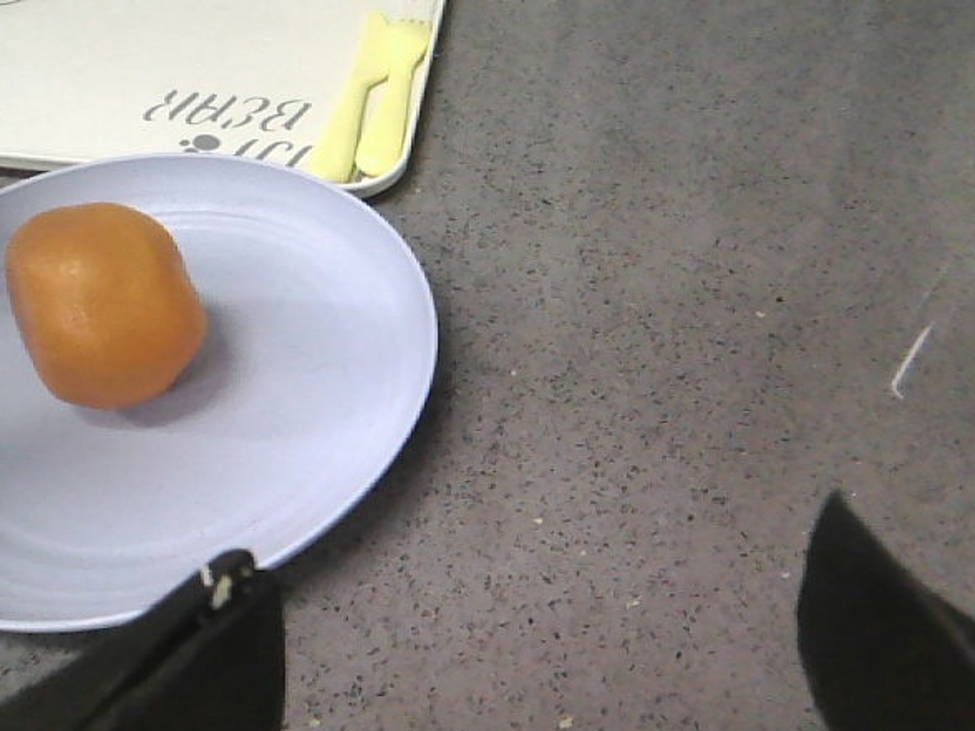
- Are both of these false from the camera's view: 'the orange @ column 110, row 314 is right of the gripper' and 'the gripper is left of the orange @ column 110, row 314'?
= yes
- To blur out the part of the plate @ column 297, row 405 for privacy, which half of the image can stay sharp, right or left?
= right
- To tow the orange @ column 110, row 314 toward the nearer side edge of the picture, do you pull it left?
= yes
